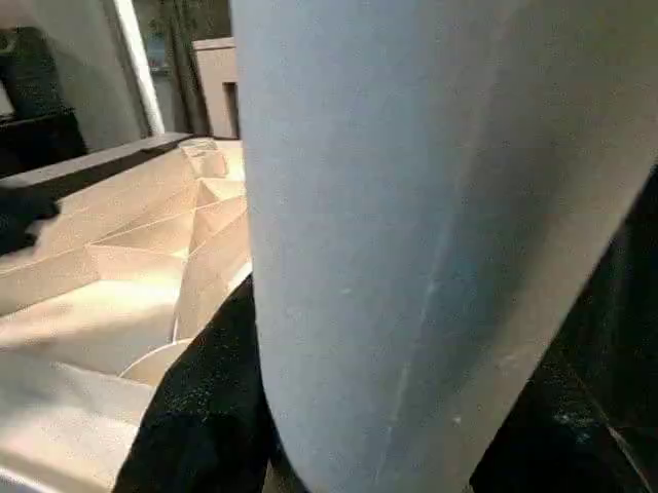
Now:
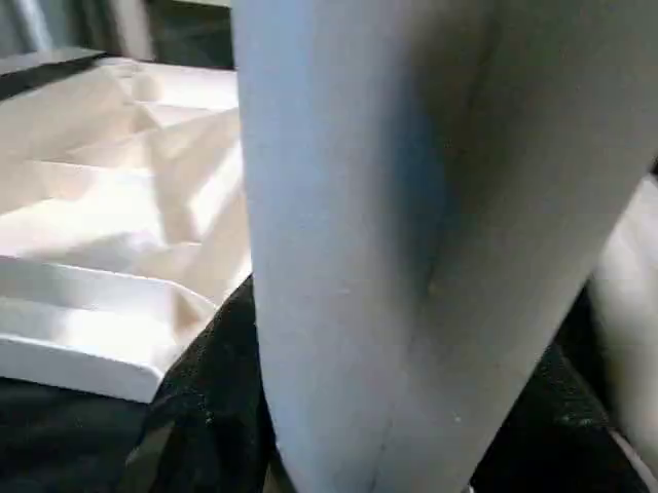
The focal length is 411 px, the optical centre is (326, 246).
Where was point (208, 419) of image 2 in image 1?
on the gripper
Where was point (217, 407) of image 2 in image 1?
on the gripper
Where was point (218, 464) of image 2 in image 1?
on the gripper
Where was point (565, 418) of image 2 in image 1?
on the gripper
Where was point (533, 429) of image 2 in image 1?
on the gripper
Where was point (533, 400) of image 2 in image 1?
on the gripper
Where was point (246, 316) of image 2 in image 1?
on the gripper
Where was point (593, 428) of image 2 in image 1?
on the gripper
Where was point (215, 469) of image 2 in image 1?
on the gripper
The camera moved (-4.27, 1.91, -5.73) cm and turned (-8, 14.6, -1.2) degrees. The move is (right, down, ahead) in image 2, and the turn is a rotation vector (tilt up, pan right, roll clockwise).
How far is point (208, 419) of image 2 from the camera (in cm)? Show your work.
Match in image 1: it moves with the camera, so can't triangulate
Estimated depth ≈ 6.2 cm
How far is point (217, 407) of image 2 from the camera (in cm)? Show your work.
Match in image 1: it moves with the camera, so can't triangulate
Estimated depth ≈ 6.3 cm
